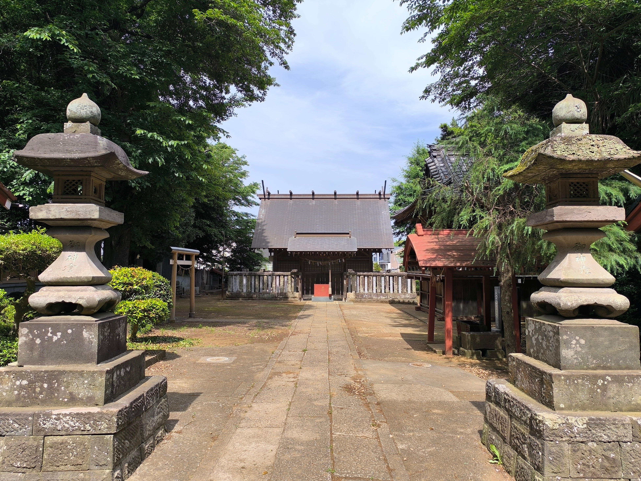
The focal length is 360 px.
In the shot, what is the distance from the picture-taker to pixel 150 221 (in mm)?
11196

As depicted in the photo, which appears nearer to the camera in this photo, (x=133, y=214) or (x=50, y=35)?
(x=50, y=35)

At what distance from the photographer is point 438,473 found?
3124 mm

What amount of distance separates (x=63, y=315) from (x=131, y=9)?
11265mm

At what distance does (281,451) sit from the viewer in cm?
342

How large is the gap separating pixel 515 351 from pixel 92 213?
7.56m

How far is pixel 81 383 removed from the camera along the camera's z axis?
2.95m

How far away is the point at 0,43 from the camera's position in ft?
26.4

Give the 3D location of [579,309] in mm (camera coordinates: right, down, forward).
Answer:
(2261, 605, 3187)

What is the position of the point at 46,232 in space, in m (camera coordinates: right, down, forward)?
(-5.31, -0.16, 6.96)

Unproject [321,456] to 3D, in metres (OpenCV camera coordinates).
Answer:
(0.01, 1.99, 3.34)

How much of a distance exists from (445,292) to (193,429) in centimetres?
617

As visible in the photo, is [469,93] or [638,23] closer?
[638,23]

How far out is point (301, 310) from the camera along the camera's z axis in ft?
53.8

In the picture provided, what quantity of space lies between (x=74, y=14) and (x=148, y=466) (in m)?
10.5

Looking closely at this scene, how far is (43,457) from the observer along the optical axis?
2790 millimetres

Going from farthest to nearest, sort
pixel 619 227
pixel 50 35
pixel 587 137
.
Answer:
pixel 50 35 > pixel 619 227 > pixel 587 137

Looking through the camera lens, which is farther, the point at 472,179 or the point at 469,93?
the point at 469,93

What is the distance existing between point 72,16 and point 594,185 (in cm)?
1138

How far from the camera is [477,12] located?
6.46 m

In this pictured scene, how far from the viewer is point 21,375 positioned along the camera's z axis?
9.65 feet

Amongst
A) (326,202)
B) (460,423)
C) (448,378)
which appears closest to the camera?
(460,423)

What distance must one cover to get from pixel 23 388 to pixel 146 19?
38.5ft
